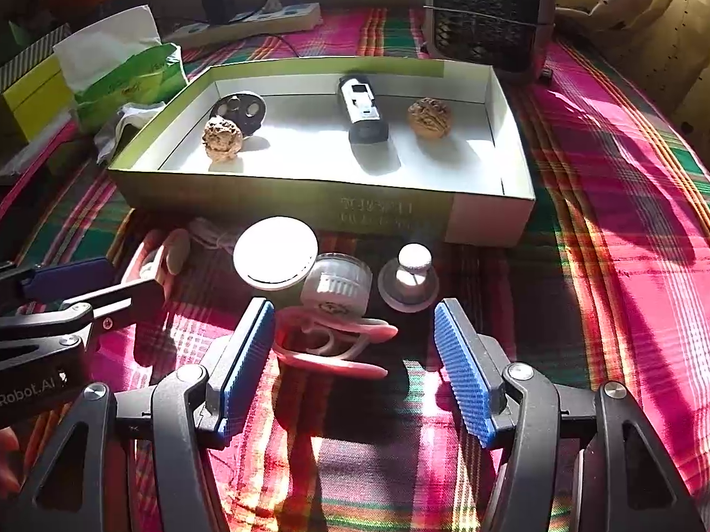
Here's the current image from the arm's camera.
Could you tell me the width of the walnut @ [429, 116]?
Answer:
1.1 inches.
depth from camera for the walnut @ [429, 116]
Answer:
8.1 inches.
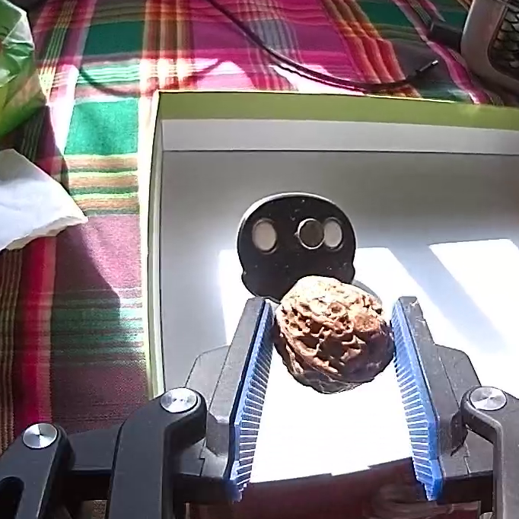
Could you tell me the width of the brown wrinkled walnut @ [332, 333]?
Answer:
1.1 inches.
depth from camera for the brown wrinkled walnut @ [332, 333]
Answer:
4.2 inches.
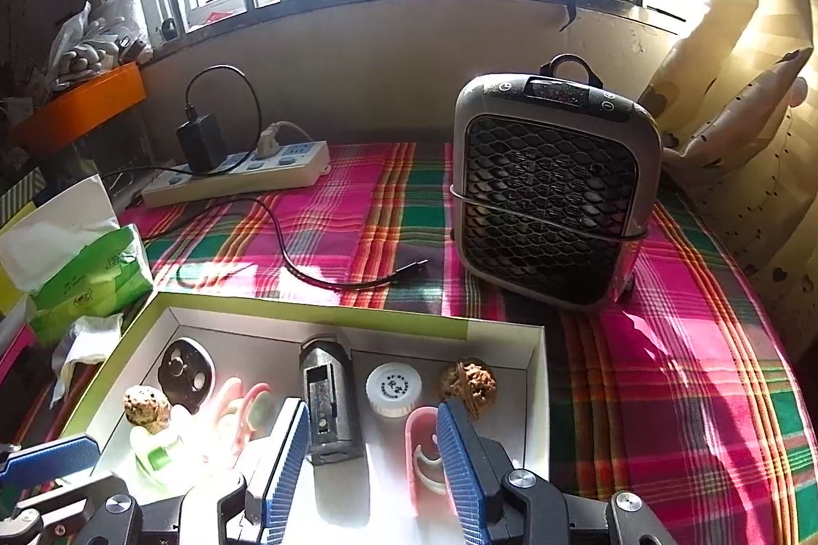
Could you tell me the width of the white cap @ [393, 388]?
Answer:
1.0 inches.
depth from camera for the white cap @ [393, 388]
Answer:
6.7 inches.
